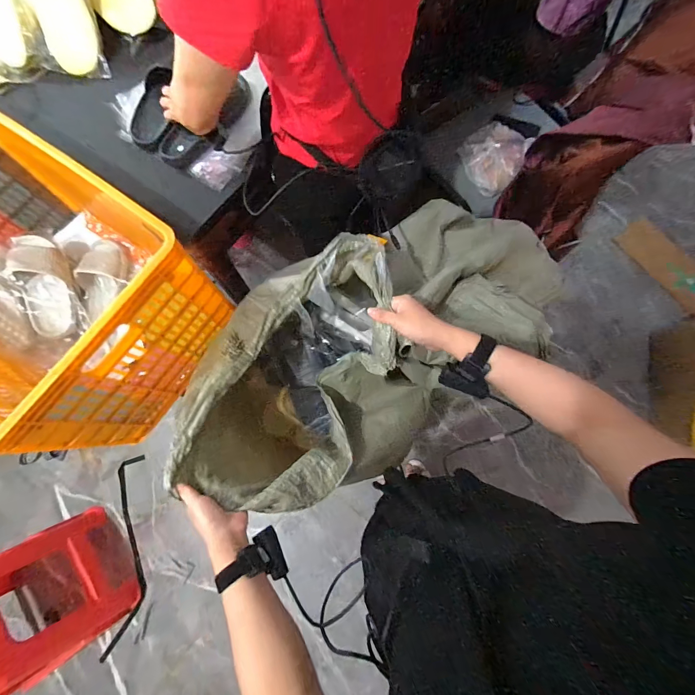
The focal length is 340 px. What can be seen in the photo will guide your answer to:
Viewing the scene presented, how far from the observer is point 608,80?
906 millimetres

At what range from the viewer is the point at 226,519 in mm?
477

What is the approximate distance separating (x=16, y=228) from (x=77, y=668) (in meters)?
1.356

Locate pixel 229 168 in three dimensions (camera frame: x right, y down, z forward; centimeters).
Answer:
(-24.8, -37.7, 71.9)

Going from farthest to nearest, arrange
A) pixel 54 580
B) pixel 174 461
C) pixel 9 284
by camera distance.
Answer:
pixel 54 580
pixel 9 284
pixel 174 461

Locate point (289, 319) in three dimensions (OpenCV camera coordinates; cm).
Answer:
(-13.4, -6.4, 78.6)

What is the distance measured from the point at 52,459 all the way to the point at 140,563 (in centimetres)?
50.0

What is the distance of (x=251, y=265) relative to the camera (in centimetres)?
151.9

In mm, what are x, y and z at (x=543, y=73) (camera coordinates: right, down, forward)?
(560, -785, 975)

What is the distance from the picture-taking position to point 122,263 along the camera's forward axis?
0.937m

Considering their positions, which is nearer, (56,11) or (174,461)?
(174,461)

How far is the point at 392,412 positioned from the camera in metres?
0.702

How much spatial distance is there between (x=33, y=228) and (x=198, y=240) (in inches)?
20.67

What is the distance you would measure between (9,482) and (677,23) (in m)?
2.528

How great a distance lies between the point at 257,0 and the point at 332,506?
1263 mm

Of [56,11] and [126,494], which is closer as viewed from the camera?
[56,11]

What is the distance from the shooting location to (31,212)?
89.6 cm

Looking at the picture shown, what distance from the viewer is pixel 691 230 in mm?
1482

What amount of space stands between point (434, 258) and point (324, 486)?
53.4 centimetres

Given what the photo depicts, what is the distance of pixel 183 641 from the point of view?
1143 mm

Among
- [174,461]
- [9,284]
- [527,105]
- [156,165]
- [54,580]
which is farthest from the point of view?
[54,580]

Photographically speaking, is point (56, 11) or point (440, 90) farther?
point (440, 90)

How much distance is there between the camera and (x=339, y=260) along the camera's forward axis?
2.263ft
